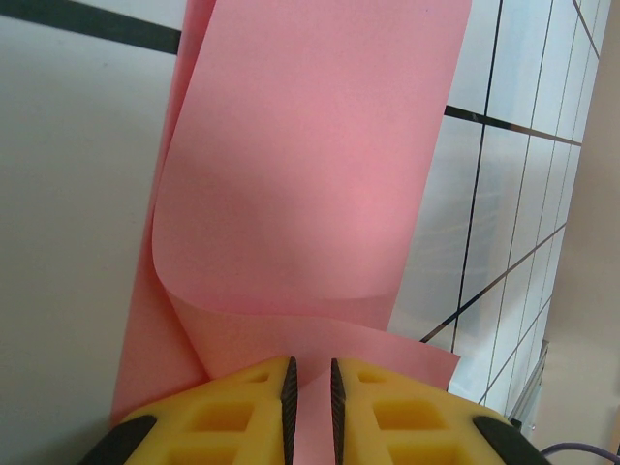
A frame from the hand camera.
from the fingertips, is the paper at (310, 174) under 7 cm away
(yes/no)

Yes

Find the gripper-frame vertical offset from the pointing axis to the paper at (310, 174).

4.4 cm up

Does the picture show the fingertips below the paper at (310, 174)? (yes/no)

Yes

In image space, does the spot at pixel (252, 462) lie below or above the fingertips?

Below

